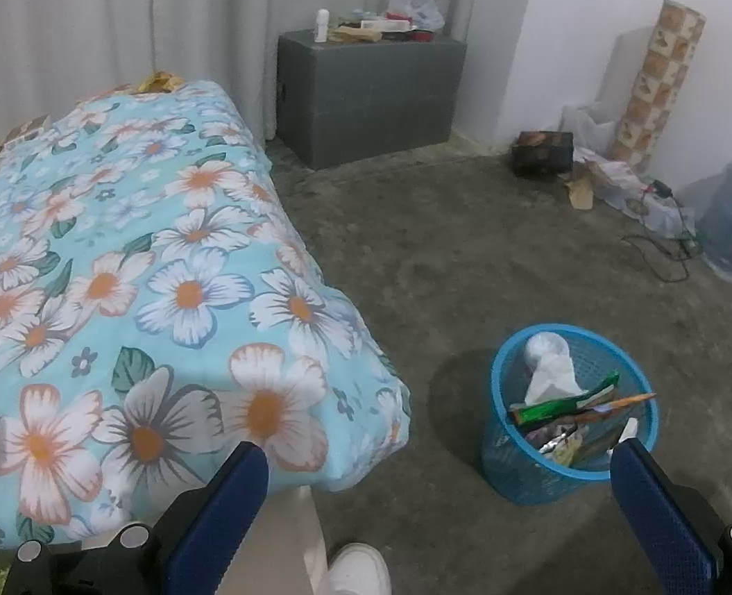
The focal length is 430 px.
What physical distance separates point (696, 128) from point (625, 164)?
0.329 metres

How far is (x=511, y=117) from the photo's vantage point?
1.431 m

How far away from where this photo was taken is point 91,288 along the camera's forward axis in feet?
0.733

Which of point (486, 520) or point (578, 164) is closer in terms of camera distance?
point (486, 520)

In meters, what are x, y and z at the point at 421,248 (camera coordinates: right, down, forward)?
(0.136, -0.121, 1.055)

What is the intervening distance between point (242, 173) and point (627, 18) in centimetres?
180.4

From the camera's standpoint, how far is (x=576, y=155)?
130.8 centimetres

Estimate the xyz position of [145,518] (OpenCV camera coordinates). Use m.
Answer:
(-0.105, 0.095, 0.157)

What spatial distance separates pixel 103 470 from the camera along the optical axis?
0.512 ft

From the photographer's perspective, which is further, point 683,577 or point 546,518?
point 546,518

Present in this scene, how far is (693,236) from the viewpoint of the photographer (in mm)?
1144

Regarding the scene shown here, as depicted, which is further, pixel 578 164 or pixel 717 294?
pixel 578 164

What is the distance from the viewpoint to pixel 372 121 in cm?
129.2

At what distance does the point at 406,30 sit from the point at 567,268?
90.1 centimetres

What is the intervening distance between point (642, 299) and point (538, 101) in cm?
89.3

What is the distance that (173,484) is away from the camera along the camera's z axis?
0.163 m

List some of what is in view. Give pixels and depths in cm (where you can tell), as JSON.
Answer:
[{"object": "blue mesh trash basket", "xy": [503, 471]}, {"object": "grey cabinet", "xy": [371, 80], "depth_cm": 118.9}]

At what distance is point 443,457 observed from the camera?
0.678 m
